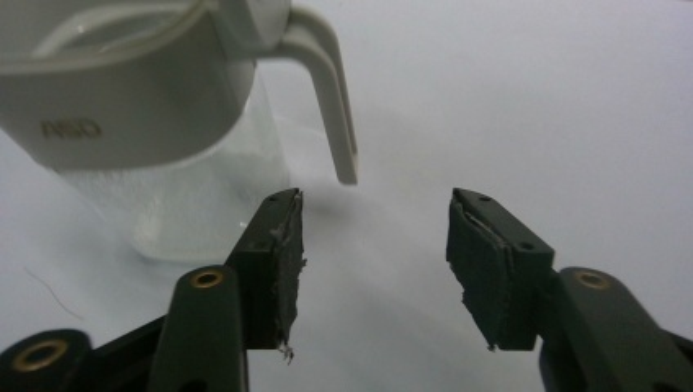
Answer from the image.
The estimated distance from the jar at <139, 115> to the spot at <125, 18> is 77 millimeters.
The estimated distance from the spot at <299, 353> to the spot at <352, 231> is 59 millimeters.
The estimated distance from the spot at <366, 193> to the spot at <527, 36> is 188 millimeters.
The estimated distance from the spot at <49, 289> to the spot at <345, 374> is 144 millimeters.
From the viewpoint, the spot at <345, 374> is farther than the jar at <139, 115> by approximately 40 millimeters.
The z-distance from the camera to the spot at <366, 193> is 183 millimeters.
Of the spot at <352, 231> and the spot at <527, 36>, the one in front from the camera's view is the spot at <352, 231>.
